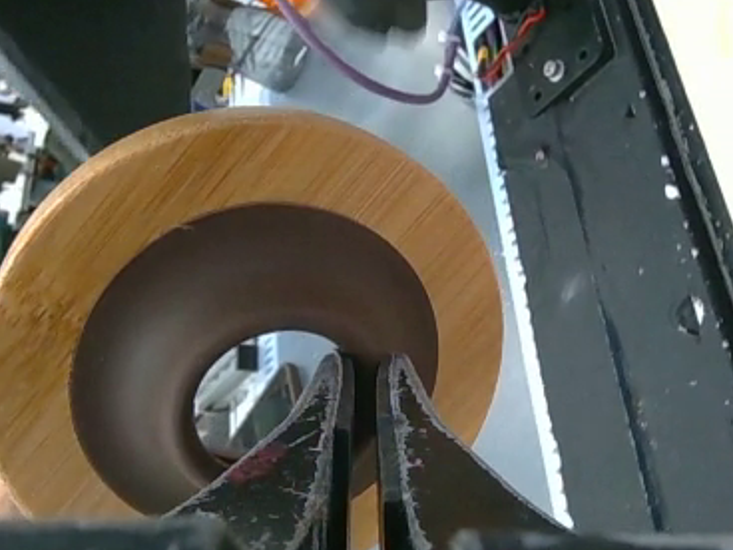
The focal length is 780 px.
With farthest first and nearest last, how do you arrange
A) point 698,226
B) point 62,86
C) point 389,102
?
point 389,102, point 698,226, point 62,86

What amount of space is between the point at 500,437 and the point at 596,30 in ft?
0.812

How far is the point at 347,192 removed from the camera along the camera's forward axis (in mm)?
139

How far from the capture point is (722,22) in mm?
381

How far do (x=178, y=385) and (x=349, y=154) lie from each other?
0.168ft

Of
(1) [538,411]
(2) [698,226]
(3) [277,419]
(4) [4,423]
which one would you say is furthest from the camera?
(3) [277,419]

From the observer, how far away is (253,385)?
0.781 meters

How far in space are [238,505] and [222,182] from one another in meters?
0.067

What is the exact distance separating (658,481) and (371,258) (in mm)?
282

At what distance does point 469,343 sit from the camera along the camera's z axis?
0.507ft

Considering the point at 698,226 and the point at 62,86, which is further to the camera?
the point at 698,226

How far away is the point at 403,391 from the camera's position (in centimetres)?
11.9

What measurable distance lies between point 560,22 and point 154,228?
40.6 cm

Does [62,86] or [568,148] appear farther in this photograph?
[568,148]

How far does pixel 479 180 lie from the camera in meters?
0.536

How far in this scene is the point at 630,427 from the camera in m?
0.384

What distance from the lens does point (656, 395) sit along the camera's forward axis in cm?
37.6

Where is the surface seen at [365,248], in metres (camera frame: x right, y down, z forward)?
(0.000, -0.005, 0.143)

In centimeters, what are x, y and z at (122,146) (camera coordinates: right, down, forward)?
(-4.0, -2.1, 12.9)

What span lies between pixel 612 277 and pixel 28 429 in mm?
335

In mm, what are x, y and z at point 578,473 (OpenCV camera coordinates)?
(112, 104, 408)

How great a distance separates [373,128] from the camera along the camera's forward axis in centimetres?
69.0

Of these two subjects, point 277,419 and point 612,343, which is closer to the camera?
point 612,343
